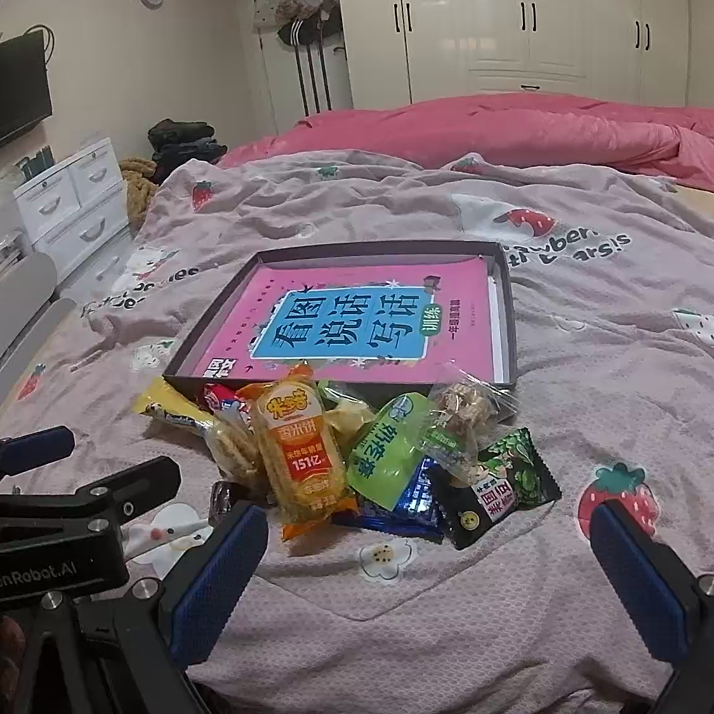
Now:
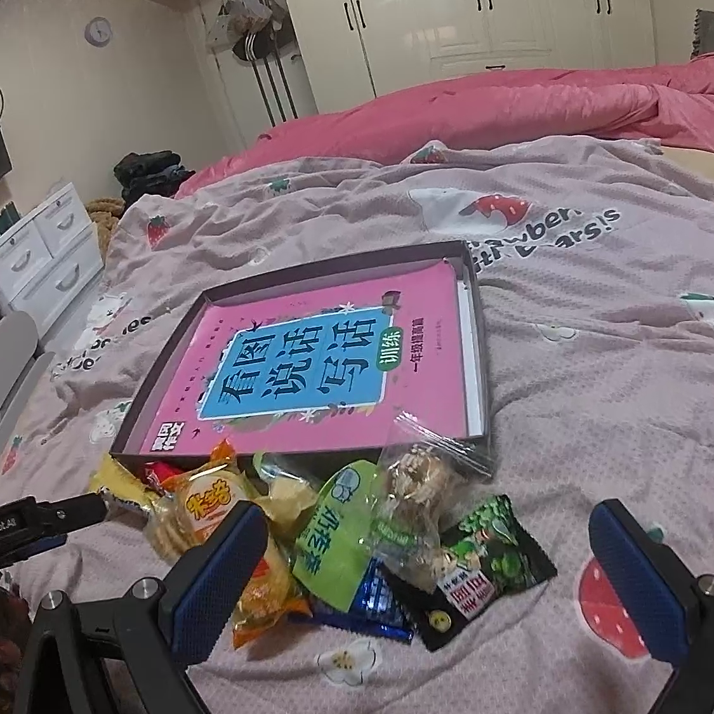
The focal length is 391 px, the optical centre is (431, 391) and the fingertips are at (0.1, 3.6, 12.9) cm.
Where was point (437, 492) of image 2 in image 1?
[479, 413]
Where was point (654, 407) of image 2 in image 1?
[642, 386]
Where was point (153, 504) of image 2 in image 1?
[208, 420]
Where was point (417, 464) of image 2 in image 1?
[466, 391]
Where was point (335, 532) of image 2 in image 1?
[389, 444]
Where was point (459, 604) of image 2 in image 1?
[487, 506]
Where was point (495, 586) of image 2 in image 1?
[515, 497]
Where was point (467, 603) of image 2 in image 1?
[493, 506]
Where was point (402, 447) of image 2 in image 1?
[450, 383]
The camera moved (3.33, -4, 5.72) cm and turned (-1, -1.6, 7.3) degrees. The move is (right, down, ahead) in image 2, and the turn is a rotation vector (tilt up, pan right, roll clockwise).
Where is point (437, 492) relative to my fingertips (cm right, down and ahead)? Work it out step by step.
In image 1: (479, 413)
Lens distortion: small
With the camera's turn undone = (479, 413) rotated by (1, 1.6, -7.3) degrees = (492, 399)
Parallax in y = 399 − 492 = -93 px
Pixels from centre = 399 − 391 = 8 px
Depth = (focal length × move down − pixels from centre × move ahead) / parallax = (391 × (-4) − 8 × 5.72) / (-93) = (-1564 − 45.76) / (-93) = -1609.76 / (-93) = 17.3 cm
Right of the camera = (x − centre x) × depth / focal length = (437 − 431) × 17.3 / 391 = 0.3 cm
Down from the camera = (y − centre y) × depth / focal length = (492 − 391) × 17.3 / 391 = 4.5 cm
From the fingertips = (right, down, depth) − fingertips = (0.3, 4.5, 17.3) − (0.1, 3.6, 12.9) = (0.2, 0.9, 4.4) cm
Is that point where the fingertips would close? no
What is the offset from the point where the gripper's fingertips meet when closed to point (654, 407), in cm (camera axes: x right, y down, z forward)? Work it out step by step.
In image 1: (642, 386)
Lens distortion: too large to triangulate
Depth by eye ≈ 21.2 cm
Right of the camera ≈ 13.8 cm
Down from the camera ≈ 1.0 cm
From the fingertips = (right, down, depth) − fingertips = (13.8, 1.0, 21.2) − (0.1, 3.6, 12.9) = (13.7, -2.6, 8.3) cm
Is that point where the fingertips would close? no
